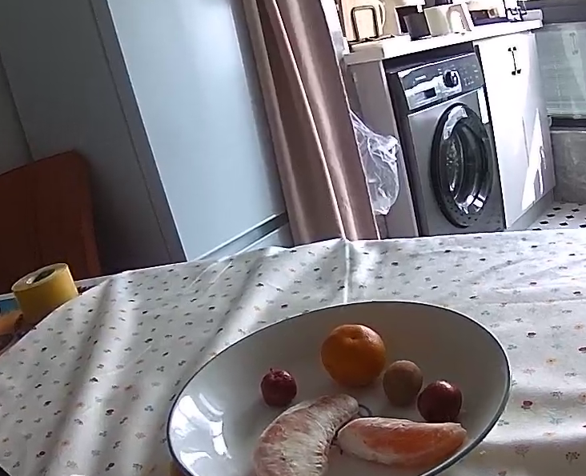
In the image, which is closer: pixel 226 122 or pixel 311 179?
pixel 226 122

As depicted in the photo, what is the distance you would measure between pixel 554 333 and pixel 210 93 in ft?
3.428

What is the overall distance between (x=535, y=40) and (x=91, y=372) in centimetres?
272.2

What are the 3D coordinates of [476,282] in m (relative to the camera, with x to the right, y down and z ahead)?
(0.164, 0.036, 0.515)

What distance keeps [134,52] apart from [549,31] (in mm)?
2296

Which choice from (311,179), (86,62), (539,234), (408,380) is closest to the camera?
(408,380)

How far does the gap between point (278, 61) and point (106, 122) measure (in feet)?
1.404

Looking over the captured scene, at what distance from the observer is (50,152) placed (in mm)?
1436

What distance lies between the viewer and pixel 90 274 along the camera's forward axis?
3.987 ft

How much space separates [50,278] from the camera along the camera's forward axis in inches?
27.63

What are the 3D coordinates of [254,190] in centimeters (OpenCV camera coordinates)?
(-8.8, -11.2, 140.3)

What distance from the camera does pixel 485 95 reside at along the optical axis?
2.179m

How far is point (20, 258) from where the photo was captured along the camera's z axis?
4.271 feet

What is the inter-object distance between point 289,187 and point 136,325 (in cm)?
88.5

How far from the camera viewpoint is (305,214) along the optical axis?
4.867 ft

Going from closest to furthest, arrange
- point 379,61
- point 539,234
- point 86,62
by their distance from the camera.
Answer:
point 539,234, point 86,62, point 379,61

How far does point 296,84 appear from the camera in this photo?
4.549ft

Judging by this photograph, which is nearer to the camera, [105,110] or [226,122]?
[105,110]

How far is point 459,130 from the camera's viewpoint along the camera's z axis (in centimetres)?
202.5

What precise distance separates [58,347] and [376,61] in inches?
54.36

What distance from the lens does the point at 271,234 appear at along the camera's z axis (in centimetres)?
143.8

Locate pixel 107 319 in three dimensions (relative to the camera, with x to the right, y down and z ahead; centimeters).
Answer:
(-19.8, 8.3, 61.2)
